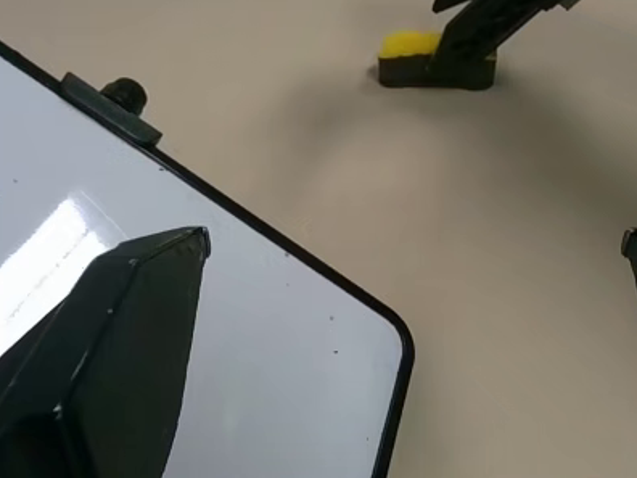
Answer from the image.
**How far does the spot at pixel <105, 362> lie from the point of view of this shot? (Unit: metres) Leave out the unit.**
0.067

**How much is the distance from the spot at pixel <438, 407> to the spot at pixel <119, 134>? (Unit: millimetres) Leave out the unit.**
148

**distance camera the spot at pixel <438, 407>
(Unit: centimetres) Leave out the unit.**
22.4

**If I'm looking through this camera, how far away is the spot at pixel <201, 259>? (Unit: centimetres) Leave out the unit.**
10.6

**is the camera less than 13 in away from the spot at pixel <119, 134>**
yep

